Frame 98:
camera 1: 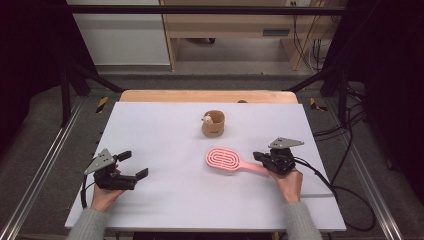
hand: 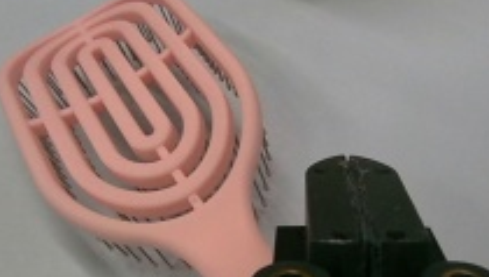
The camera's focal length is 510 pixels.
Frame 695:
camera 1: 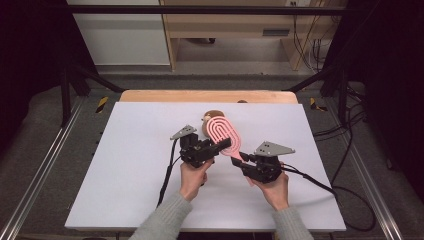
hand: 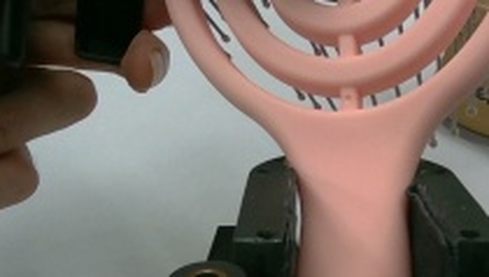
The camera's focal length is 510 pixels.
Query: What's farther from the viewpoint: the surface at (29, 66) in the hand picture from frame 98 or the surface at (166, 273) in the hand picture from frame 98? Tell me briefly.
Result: The surface at (29, 66) in the hand picture from frame 98, it's more distant.
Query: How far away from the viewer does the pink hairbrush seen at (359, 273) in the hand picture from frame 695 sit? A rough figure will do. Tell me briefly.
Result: 9 cm.
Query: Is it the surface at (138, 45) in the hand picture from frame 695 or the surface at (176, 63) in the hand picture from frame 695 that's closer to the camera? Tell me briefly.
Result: The surface at (138, 45) in the hand picture from frame 695, by the look of it.
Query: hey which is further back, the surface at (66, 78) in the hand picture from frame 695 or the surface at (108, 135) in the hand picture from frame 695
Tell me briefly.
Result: The surface at (108, 135) in the hand picture from frame 695, I'd say.
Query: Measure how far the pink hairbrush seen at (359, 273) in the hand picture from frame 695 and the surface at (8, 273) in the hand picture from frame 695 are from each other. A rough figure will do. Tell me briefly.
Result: Estimated: 24 cm.
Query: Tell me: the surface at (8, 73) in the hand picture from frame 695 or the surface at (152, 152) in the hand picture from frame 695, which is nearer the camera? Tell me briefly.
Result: The surface at (8, 73) in the hand picture from frame 695 is closer.
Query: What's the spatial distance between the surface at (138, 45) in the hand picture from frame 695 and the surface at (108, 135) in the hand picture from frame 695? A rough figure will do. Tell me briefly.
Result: That's roughly 18 cm.
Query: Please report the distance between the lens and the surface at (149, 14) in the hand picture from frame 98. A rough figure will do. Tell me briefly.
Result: Approximately 19 cm.
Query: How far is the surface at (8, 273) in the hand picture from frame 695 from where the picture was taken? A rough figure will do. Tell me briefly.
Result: About 27 cm from the camera.
